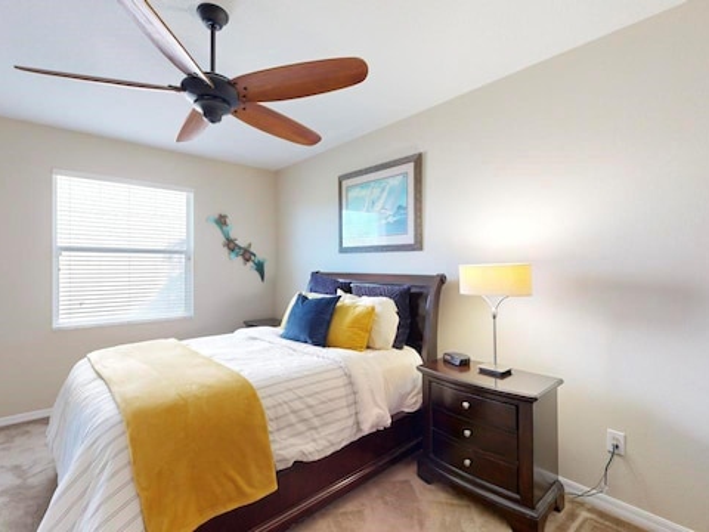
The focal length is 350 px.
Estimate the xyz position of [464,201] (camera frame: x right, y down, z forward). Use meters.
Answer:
(0.79, -0.46, 2.57)

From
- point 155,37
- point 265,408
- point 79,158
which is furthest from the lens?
point 79,158

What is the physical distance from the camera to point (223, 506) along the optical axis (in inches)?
54.9

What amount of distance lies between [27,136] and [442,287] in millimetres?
3661

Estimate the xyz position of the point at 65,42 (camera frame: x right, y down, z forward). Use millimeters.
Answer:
(-1615, -1249, 1887)

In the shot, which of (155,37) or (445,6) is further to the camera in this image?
(445,6)

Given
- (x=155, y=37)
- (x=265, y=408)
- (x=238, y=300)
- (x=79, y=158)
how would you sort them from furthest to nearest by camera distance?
1. (x=238, y=300)
2. (x=79, y=158)
3. (x=265, y=408)
4. (x=155, y=37)

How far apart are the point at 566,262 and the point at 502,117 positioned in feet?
3.39

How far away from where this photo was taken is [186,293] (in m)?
3.81

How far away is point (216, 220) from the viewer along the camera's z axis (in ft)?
13.0

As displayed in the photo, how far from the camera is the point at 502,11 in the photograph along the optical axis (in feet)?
5.74

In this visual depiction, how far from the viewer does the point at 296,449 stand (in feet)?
5.50

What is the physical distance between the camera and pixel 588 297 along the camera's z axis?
79.3 inches

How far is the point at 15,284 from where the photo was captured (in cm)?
282

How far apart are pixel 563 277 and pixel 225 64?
7.92 feet

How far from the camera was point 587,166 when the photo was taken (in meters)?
2.03

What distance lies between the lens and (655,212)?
1.81 metres

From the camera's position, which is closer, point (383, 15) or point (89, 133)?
point (383, 15)

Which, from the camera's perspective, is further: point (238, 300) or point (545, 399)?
point (238, 300)

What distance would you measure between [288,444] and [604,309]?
1.80 meters

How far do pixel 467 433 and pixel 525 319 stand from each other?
0.80 m

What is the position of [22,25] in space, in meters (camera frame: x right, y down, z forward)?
(-1.74, -1.26, 1.76)

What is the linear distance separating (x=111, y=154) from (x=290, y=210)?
1.88 meters
